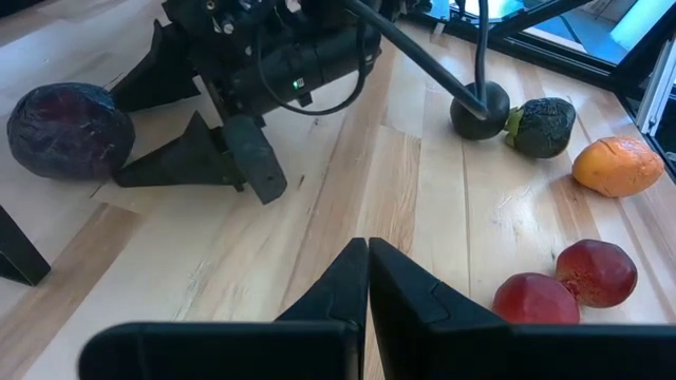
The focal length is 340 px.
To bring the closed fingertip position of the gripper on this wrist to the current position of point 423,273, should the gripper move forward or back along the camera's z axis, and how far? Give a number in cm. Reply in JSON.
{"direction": "back", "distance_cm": 3.2}

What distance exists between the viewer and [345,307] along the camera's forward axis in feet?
0.20

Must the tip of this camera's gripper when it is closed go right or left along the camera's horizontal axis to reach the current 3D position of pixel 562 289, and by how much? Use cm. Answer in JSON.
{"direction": "right", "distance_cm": 12.5}

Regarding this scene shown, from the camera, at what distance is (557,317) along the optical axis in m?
0.20

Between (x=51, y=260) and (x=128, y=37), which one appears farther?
(x=128, y=37)

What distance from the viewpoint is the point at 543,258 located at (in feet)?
0.91

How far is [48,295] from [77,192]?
0.227 feet

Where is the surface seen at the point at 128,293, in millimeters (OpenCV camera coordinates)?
(-117, 55, 187)

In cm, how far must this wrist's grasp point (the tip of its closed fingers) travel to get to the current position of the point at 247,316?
11.7

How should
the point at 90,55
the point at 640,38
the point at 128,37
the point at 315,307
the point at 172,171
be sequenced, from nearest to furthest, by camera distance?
the point at 315,307 < the point at 172,171 < the point at 90,55 < the point at 128,37 < the point at 640,38

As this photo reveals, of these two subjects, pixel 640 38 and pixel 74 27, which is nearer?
pixel 74 27

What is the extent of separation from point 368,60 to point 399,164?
4.33 inches

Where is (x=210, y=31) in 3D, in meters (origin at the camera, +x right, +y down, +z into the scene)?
(-0.076, -0.095, 0.199)

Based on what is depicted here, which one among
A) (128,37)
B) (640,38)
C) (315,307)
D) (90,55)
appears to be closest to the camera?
(315,307)

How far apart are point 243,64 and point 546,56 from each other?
0.53 meters

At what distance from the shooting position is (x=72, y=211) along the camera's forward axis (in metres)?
0.21

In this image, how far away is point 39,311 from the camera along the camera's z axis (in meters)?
0.17

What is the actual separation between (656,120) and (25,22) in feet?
2.50

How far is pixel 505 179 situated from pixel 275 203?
0.741ft

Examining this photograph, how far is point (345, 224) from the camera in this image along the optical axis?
0.830ft

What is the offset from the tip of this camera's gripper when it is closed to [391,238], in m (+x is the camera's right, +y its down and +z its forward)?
(0.028, 0.014, 0.145)

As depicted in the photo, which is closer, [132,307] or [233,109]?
[132,307]

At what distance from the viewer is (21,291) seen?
175 mm

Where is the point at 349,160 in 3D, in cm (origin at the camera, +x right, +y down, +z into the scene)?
(0.8, -2.8, 29.8)

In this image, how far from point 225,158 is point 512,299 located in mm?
195

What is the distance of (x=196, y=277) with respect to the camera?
0.20 metres

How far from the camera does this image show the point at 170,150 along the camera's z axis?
21.6 cm
